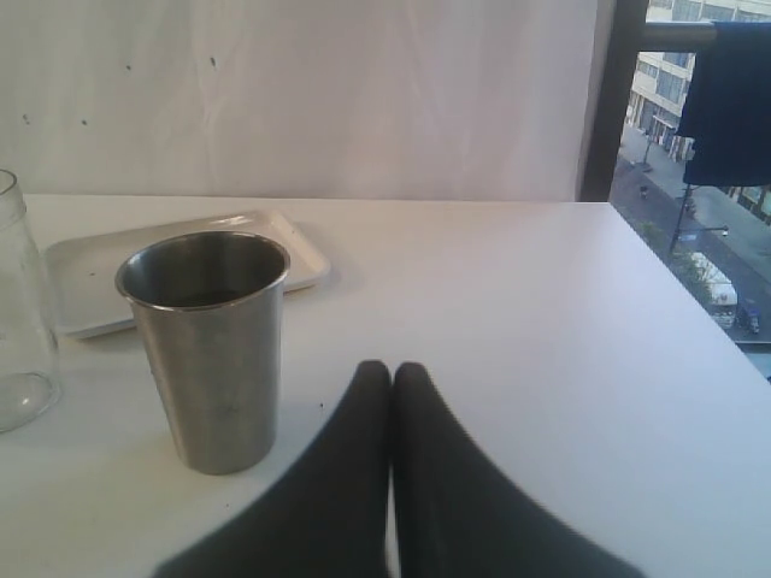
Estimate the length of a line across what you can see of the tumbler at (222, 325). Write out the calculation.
True size ≈ 14.0 cm
Opposite edges: (188, 234), (269, 450)
Apparent size = √((269 − 188)² + (450 − 234)²) = 231 px
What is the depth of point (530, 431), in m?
0.391
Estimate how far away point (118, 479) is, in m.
0.353
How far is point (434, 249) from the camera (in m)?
0.630
